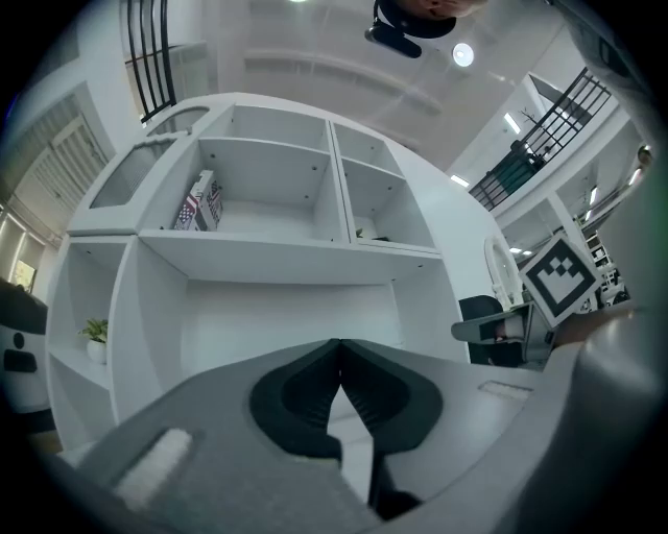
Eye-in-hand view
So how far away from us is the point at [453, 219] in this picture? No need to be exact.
approximately 39 inches
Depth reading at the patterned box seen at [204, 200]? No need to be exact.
approximately 13 inches
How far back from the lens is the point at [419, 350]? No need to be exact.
approximately 17 inches
